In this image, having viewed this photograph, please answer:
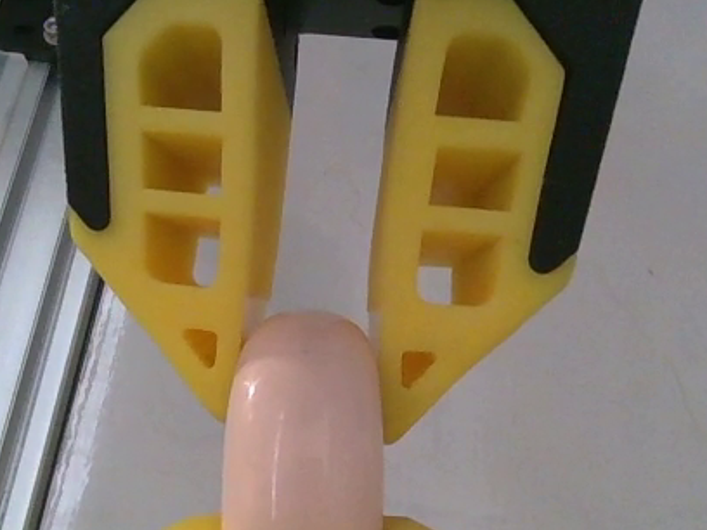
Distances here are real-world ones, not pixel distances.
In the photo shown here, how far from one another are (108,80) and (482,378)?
23.3cm

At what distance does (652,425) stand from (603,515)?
0.145ft

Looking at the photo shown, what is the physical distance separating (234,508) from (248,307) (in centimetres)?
2.9

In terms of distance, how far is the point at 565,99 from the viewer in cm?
8.6

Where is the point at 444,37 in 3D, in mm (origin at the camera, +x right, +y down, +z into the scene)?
(11, -27, 85)

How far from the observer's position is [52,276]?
291 mm

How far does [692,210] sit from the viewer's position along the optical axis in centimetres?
33.0

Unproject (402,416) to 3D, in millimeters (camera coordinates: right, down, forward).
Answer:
(7, 21, 95)

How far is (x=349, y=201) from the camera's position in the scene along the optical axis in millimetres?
317

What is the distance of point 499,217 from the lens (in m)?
0.09

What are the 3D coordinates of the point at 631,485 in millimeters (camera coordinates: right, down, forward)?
(112, 89, 278)

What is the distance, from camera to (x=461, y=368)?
0.09m

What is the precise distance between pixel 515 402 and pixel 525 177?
0.705ft

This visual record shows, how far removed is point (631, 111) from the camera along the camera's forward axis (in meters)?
0.35

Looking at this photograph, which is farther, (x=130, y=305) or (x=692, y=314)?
(x=692, y=314)

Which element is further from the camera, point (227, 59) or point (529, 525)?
point (529, 525)

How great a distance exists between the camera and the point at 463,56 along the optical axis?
0.09 meters

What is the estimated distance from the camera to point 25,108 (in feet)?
1.05

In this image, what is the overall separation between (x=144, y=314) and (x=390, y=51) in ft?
0.95

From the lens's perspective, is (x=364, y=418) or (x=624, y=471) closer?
(x=364, y=418)

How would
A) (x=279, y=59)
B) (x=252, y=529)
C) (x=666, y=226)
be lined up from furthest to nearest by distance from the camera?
(x=666, y=226) → (x=279, y=59) → (x=252, y=529)

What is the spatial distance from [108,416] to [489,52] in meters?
0.23

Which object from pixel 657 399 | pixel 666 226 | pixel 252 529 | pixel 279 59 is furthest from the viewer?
pixel 666 226
